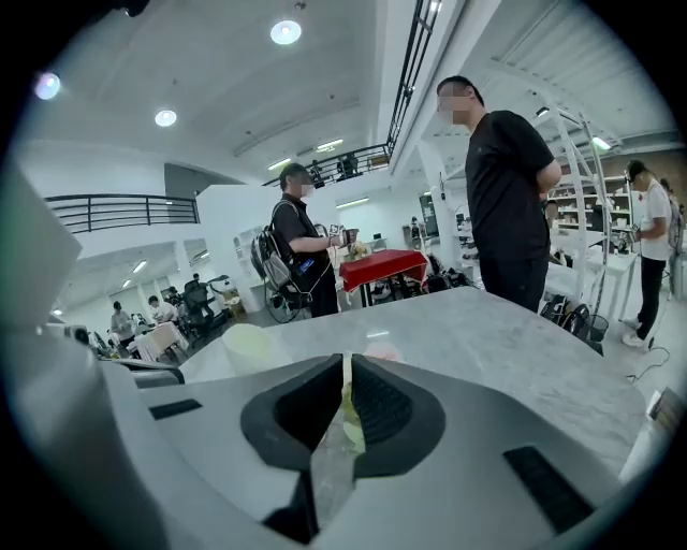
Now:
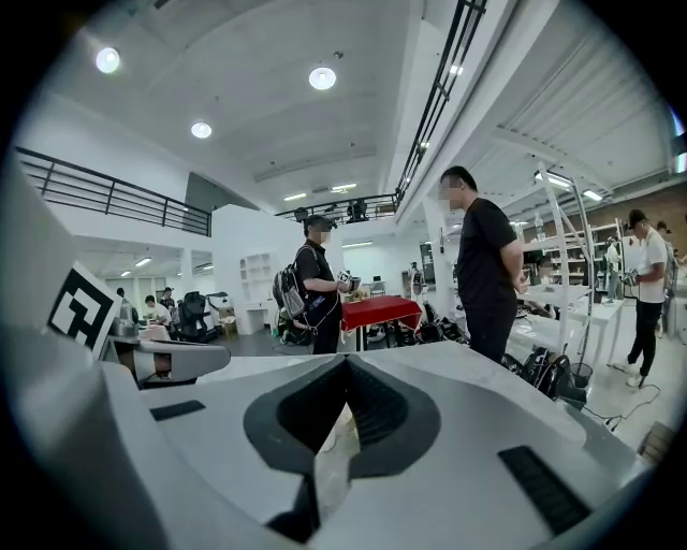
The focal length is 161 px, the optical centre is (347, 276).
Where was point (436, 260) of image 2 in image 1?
[438, 208]
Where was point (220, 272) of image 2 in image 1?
[216, 256]
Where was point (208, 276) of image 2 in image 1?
[207, 264]
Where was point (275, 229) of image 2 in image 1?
[263, 199]
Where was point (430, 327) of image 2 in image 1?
[437, 278]
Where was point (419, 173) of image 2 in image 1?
[409, 116]
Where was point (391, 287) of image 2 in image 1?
[393, 243]
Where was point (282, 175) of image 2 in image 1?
[262, 144]
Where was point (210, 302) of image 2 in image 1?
[213, 287]
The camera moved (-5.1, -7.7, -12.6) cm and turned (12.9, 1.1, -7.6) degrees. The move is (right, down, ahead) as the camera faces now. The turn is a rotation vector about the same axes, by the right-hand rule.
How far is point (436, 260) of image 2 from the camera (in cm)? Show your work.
Same point in image 1: (438, 208)
Lens distortion: too large to triangulate
Depth by eye ~ 264.0 cm
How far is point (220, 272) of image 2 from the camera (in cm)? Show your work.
Same point in image 1: (216, 256)
Lens distortion: too large to triangulate
Depth by eye ~ 391.8 cm
